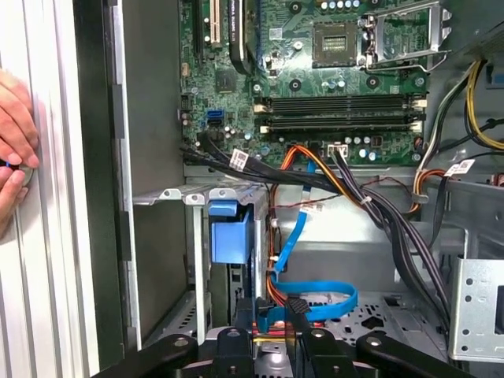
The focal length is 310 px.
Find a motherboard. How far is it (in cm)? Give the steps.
Pixel: (276, 75)
Edge pixels: (181, 83), (427, 83)
Span in pixels = 427 - 181 = 246 px
True span ≈ 24.6 cm
Distance = focal length × true span / span in pixels = 310 × 24.6 / 246 = 31.0 cm
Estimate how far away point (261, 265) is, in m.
0.21
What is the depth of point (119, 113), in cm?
18.6
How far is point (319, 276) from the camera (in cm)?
35.3
